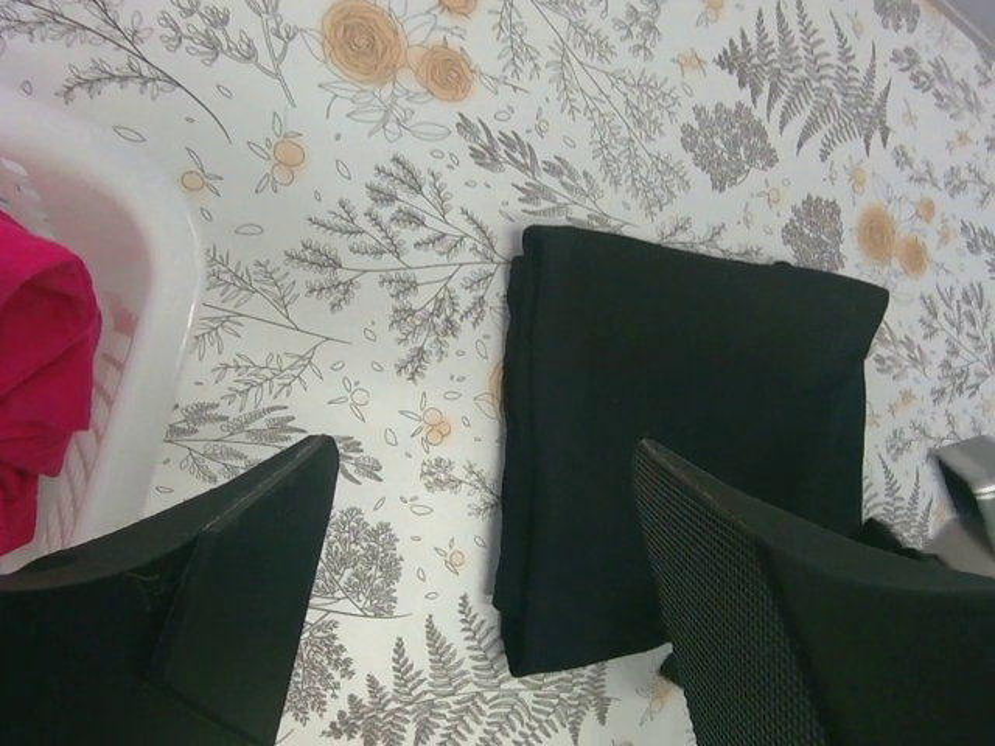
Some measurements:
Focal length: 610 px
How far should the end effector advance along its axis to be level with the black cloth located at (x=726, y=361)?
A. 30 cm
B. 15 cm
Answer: B.
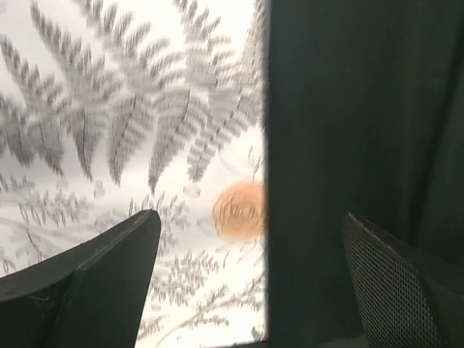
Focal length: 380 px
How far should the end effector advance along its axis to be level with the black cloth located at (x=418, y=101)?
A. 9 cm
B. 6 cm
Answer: A.
